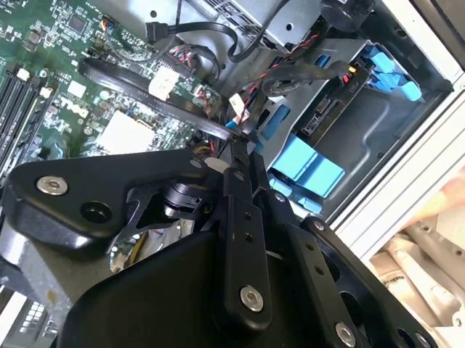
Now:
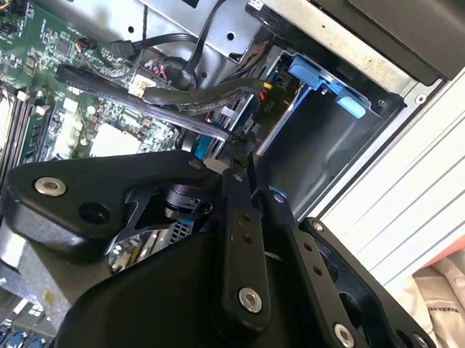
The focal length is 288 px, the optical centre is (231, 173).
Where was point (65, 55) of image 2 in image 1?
[78, 33]
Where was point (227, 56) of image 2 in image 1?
[282, 45]
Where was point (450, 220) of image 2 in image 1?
[407, 201]
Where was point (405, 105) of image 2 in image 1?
[453, 90]
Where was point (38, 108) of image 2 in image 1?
[43, 90]
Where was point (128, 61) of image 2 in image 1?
[150, 45]
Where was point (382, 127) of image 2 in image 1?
[428, 110]
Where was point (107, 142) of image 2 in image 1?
[118, 131]
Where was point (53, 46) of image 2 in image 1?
[65, 21]
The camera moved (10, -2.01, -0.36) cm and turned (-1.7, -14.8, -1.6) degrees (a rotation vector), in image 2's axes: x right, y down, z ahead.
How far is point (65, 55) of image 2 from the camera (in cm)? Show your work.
In image 1: (78, 33)
Lens distortion: small
Without the rotation = (78, 33) rotated by (1.7, 14.8, 1.6) degrees = (166, 33)
Parallax in x = 166 - 65 = 101 px
Pixels from centre = 166 - 231 = -65 px
Depth = (focal length · move right - pixels from centre · move ahead) / parallax = (288 · 10 - (-65) · (-0.36)) / 101 = (2880 - 23.4) / 101 = 2856.6 / 101 = 28.3 cm
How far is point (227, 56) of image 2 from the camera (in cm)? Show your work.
In image 1: (282, 45)
Lens distortion: small
Without the rotation = (282, 45) rotated by (1.7, 14.8, 1.6) degrees = (370, 26)
Parallax in x = 370 - 227 = 143 px
Pixels from centre = 370 - 231 = 139 px
Depth = (focal length · move right - pixels from centre · move ahead) / parallax = (288 · 10 - 139 · (-0.36)) / 143 = (2880 - (-50.04)) / 143 = 2930.04 / 143 = 20.5 cm
